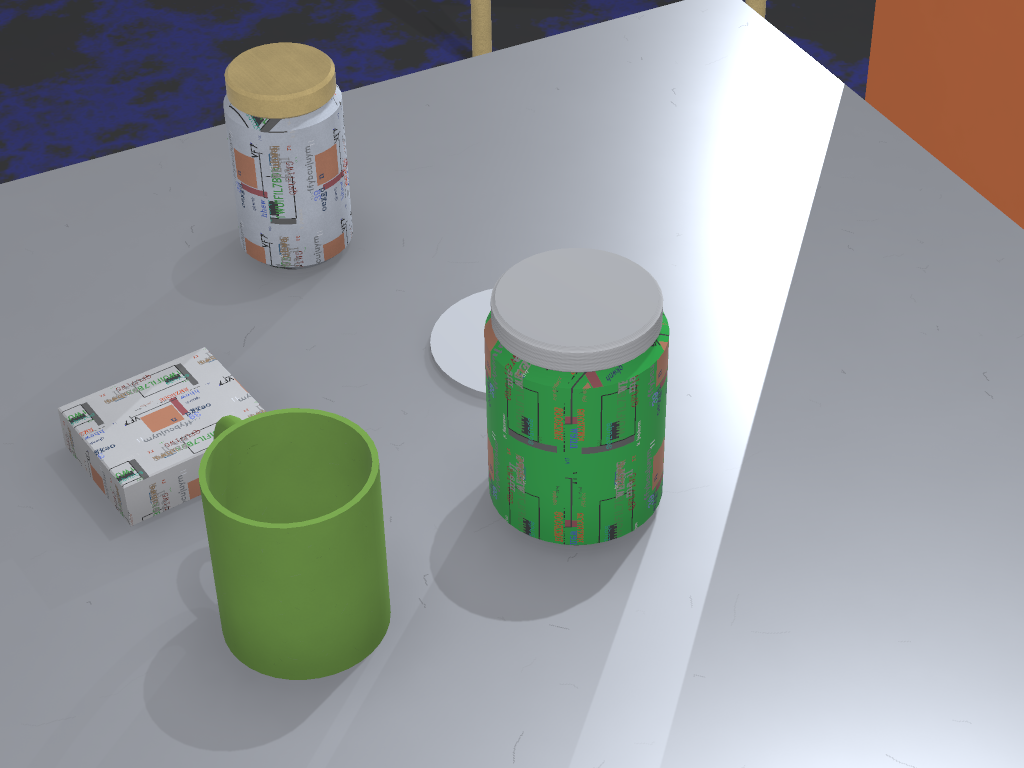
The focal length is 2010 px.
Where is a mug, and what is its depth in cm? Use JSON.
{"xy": [297, 570], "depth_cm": 87.4}
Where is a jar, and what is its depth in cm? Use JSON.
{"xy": [576, 395], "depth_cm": 91.5}
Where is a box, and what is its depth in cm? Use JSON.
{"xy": [153, 432], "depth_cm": 101.2}
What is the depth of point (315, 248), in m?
1.150
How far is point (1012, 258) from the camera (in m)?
1.160
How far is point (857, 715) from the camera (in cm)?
89.7
